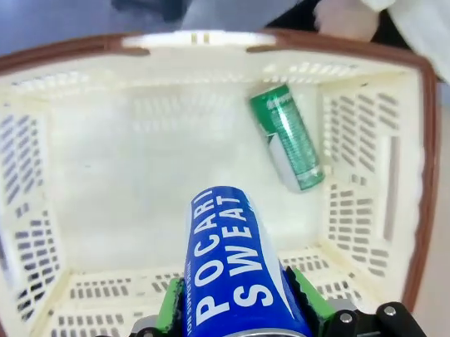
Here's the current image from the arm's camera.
Input: Does a 35 millimeters opening suffice to grasp the green can at 287,137 across its width? Return a boolean.
Output: false
Input: Along its longest axis, how long is the green can at 287,137 (millimeters)? No need to be exact. Digits only.
Output: 127
Input: For this photo, is the green can at 287,137 or the blue can at 235,266 closer to the camera?
Output: blue can
